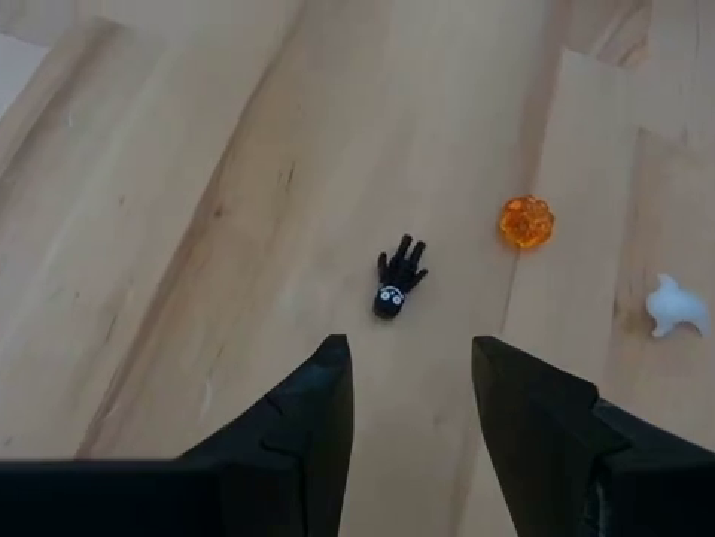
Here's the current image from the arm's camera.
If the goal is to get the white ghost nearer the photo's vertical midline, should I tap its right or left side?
right
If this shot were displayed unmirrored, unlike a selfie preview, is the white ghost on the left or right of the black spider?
right
